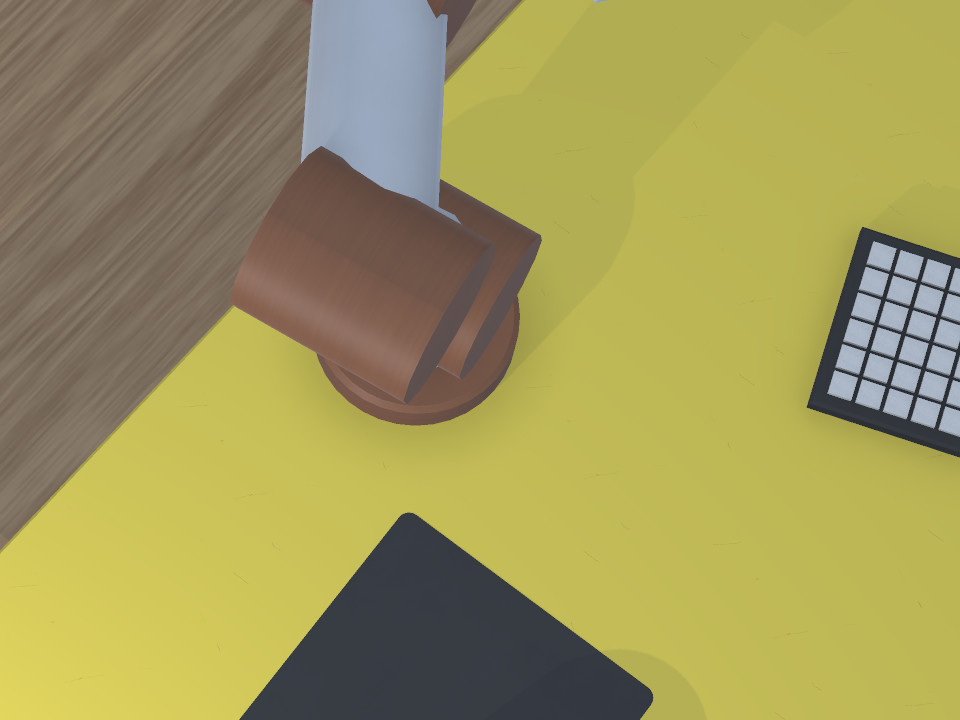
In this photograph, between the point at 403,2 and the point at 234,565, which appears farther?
the point at 234,565

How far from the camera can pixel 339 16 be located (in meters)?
1.781

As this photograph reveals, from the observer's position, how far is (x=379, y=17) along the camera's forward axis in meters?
1.774

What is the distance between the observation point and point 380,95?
174.7 centimetres

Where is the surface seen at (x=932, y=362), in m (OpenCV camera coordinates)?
(0.297, 0.002, 2.049)

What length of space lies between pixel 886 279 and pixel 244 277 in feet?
1.771

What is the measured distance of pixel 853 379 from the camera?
2042 millimetres

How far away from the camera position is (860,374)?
6.715ft

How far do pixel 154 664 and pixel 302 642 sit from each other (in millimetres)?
94

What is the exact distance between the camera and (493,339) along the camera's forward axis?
201.6cm

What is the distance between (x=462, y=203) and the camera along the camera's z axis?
1902 mm

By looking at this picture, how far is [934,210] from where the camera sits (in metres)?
2.100

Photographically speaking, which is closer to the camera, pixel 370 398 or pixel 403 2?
pixel 403 2

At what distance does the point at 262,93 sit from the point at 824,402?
102.7 cm

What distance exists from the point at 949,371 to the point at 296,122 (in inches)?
40.33

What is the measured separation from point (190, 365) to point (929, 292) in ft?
1.606

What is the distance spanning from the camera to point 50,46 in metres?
2.931

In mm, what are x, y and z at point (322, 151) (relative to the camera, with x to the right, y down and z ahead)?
(-87, -115, 1722)

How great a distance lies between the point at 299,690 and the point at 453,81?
1.409 ft

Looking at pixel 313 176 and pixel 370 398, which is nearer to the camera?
pixel 313 176

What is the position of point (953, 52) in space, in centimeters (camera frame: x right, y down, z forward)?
(32.4, -21.1, 213.6)
